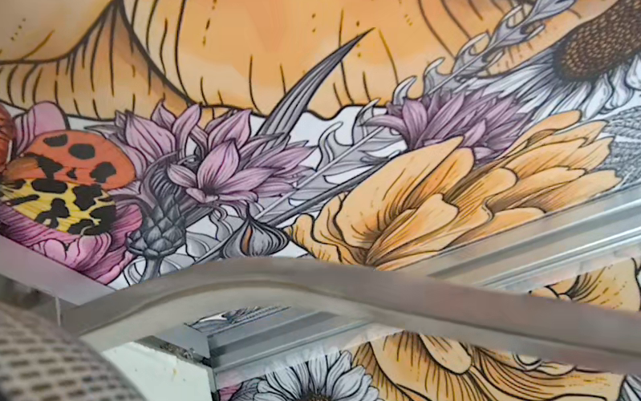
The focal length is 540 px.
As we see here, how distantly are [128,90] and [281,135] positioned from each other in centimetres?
8.2

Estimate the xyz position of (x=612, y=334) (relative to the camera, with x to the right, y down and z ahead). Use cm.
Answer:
(6.0, 2.7, 12.3)

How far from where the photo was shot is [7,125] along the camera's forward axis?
0.209 metres

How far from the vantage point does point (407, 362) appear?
0.477 metres

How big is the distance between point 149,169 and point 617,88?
10.08 inches

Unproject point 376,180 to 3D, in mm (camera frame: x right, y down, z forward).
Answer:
(31, -9, 341)

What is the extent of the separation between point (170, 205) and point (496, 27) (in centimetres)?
17.8

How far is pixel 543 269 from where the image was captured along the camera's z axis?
46.8cm

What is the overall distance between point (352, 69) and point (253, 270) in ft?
0.419

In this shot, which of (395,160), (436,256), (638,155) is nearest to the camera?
(395,160)

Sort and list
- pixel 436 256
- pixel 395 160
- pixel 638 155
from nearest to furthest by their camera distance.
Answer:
1. pixel 395 160
2. pixel 638 155
3. pixel 436 256

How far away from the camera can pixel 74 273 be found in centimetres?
31.6

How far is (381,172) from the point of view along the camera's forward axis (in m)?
0.332

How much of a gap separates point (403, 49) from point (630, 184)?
29.1cm

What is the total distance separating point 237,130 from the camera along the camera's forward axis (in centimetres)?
25.8

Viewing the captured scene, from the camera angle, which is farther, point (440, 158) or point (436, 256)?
point (436, 256)

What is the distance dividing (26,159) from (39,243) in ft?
0.256

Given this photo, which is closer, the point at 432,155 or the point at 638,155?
the point at 432,155

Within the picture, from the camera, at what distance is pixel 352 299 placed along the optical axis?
0.139 metres

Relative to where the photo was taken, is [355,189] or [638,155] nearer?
[355,189]

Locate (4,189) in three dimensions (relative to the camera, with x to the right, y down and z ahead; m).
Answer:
(-0.154, -0.005, 0.240)

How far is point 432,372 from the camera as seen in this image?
469 mm

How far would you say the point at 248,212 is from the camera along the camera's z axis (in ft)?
1.068
